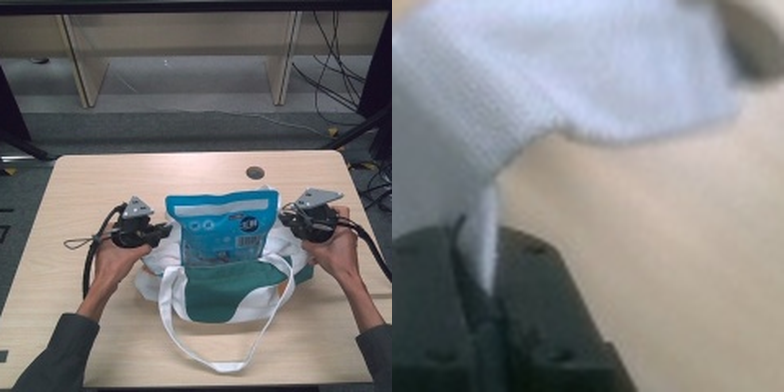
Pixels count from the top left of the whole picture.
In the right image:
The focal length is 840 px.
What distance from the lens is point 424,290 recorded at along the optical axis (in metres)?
0.087

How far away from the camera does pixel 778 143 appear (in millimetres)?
286

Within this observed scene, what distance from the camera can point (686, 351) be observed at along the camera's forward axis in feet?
0.745

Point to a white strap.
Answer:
(532,67)

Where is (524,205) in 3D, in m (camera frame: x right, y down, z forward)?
(-0.018, 0.003, 0.233)

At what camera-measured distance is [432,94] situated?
116mm

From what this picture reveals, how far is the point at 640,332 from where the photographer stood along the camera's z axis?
0.224 meters

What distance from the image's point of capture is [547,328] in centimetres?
8.4

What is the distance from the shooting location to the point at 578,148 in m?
0.252

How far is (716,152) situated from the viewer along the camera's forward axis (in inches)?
10.75
